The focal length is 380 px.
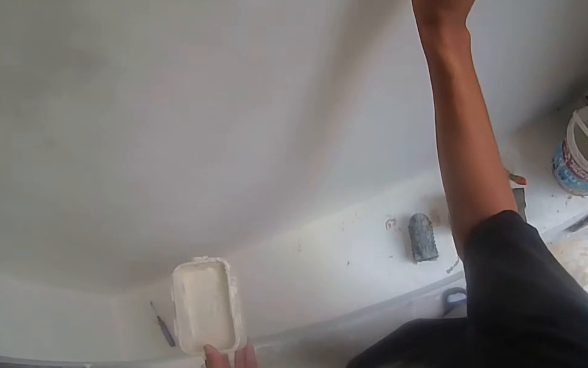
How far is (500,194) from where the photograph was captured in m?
0.338

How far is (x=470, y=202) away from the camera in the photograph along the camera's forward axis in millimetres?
353

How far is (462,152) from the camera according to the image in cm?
34.7

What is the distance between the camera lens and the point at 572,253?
119.8cm

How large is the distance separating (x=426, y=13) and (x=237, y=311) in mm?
435

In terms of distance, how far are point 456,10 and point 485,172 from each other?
16.3 centimetres

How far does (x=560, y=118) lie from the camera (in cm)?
85.9

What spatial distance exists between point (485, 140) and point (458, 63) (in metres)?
0.085

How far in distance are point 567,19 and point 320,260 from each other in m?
0.991

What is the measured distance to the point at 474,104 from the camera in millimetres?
335

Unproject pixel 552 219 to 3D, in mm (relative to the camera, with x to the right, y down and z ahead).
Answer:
(654, 109, 795)

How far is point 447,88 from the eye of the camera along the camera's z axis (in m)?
0.338

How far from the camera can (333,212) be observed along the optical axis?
101.9 cm

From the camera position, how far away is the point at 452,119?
34.5 centimetres

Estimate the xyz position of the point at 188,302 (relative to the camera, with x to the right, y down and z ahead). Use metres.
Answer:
(-0.169, 0.185, 0.552)

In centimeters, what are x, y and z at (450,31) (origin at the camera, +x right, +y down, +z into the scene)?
(14.6, -14.4, 31.1)
